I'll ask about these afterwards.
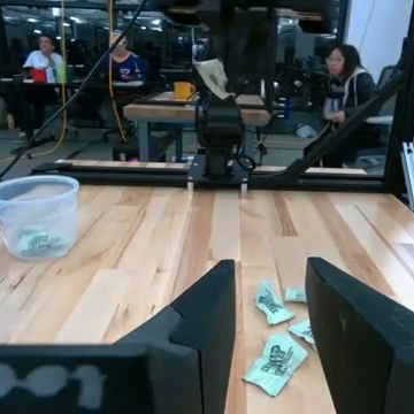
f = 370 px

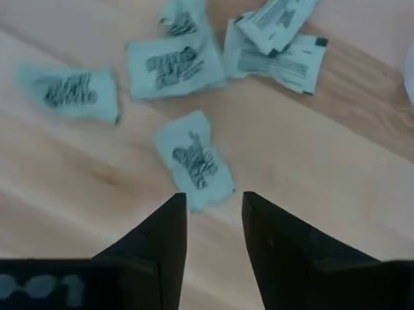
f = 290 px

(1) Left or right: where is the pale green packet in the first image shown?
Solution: right
